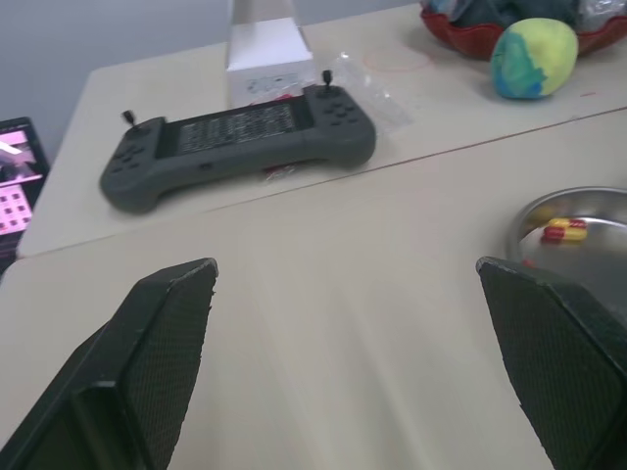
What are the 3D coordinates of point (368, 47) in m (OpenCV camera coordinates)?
(0.071, -0.256, 0.514)

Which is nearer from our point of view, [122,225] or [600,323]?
[600,323]

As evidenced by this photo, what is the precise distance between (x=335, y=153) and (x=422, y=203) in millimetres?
75

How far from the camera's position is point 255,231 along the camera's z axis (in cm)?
27.4

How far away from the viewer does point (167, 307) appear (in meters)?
0.069

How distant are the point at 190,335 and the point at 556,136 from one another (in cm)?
33.9

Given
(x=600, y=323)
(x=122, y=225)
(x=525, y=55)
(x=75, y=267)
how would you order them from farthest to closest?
(x=525, y=55) → (x=122, y=225) → (x=75, y=267) → (x=600, y=323)

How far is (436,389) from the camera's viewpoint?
176 millimetres

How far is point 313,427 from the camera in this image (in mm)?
171

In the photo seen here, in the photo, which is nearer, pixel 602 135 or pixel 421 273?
pixel 421 273

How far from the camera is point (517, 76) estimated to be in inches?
13.47

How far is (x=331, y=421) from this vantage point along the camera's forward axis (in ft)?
0.563

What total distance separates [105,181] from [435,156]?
259 mm

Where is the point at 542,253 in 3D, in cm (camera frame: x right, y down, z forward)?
(13.7, 0.9, 23.1)

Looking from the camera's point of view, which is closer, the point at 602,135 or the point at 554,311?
the point at 554,311

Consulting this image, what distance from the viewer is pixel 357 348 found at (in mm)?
197

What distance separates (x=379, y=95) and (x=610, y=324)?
0.335 m

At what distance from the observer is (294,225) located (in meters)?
0.274

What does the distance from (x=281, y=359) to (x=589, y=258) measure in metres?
0.188

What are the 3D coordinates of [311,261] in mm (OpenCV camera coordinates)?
(-3, 16, 245)

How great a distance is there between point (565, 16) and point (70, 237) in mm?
503

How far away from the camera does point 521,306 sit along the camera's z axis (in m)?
0.080

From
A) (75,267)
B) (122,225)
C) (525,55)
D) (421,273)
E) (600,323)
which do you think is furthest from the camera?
(525,55)
